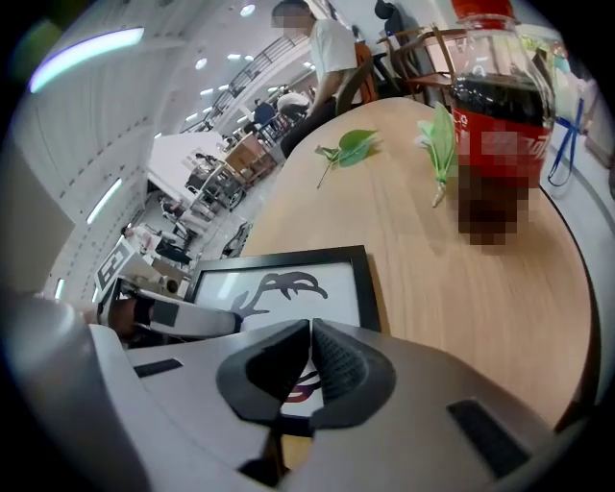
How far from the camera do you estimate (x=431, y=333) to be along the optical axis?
0.077 meters

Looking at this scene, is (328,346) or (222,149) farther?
(222,149)

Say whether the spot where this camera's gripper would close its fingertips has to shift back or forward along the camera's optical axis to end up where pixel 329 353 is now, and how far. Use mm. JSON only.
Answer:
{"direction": "back", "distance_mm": 25}

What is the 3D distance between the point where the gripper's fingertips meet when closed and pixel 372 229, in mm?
114

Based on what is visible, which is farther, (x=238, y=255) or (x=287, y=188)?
(x=238, y=255)

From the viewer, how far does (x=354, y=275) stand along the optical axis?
130 millimetres

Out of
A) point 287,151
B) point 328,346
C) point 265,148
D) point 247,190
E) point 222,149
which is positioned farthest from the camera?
point 222,149

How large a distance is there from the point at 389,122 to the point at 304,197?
289 millimetres

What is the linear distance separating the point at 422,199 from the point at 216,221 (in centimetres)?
388.0

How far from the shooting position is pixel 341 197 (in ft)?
0.688

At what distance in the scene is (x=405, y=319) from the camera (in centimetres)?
9.3

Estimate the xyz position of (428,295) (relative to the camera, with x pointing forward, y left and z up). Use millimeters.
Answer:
(91, -89, -36)

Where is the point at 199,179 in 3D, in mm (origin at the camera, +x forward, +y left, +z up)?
(3138, 2994, 1862)

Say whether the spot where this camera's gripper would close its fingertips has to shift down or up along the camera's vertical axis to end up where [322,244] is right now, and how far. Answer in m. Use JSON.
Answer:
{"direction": "up", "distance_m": 0.058}

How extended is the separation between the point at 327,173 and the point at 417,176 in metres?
0.174

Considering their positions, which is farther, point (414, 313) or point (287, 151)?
point (287, 151)

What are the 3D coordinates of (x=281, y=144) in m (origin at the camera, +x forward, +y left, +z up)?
(0.712, 0.169, 0.585)

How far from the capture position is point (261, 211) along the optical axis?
36.2 centimetres

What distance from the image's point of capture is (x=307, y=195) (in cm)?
27.2

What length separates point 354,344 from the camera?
7.0 cm

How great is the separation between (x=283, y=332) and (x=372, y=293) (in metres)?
0.076

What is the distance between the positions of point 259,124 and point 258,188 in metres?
1.328

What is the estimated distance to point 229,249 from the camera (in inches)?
51.98

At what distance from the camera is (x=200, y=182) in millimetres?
3167

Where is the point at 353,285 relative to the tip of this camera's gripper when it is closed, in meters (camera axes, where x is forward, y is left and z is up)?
(0.020, -0.045, 0.019)

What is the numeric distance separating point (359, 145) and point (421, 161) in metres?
0.124

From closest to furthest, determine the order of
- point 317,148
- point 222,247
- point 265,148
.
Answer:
1. point 317,148
2. point 222,247
3. point 265,148
